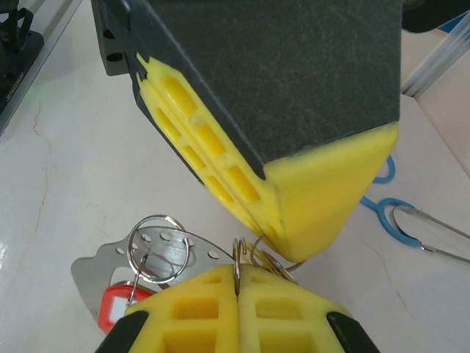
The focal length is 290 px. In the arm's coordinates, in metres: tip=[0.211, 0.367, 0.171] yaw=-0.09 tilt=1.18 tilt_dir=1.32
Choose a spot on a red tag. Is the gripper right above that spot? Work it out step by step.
Red tag: at (116, 296)
Going straight down, the gripper lands at: (237, 279)
Error right in the image: about -0.037 m
Error up in the image: about 0.005 m (measured in the arm's xy plane; from this camera angle, the point appears below the landing spot)
Image right, in the arm's axes = (cos(yaw), sin(yaw)) = (cos(-0.09), sin(-0.09)) = (0.996, -0.090)
Image up, in the arm's axes = (-sin(yaw), cos(yaw)) = (0.090, 0.996)
Move = error right * image right + error up * image up = -0.037 * (0.996, -0.090) + 0.005 * (0.090, 0.996) = (-0.036, 0.008) m
New position = tip + move = (0.211, 0.367) + (-0.036, 0.008) = (0.175, 0.375) m
Length of the move = sqrt((-0.036)^2 + 0.008^2) = 0.037 m
Lined up (within 0.02 m)? 0.037 >= 0.02, so no
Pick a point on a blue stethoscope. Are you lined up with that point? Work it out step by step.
Blue stethoscope: at (393, 229)
Going straight down, the gripper lands at: (237, 279)
Error right in the image: about 0.269 m
Error up in the image: about 0.146 m
Image right, in the arm's axes = (cos(yaw), sin(yaw)) = (cos(-0.09), sin(-0.09)) = (0.996, -0.090)
Image up, in the arm's axes = (-sin(yaw), cos(yaw)) = (0.090, 0.996)
Move = error right * image right + error up * image up = 0.269 * (0.996, -0.090) + 0.146 * (0.090, 0.996) = (0.281, 0.121) m
New position = tip + move = (0.211, 0.367) + (0.281, 0.121) = (0.492, 0.488) m
Length of the move = sqrt(0.281^2 + 0.121^2) = 0.306 m
Lined up (within 0.02 m)? 0.306 >= 0.02, so no
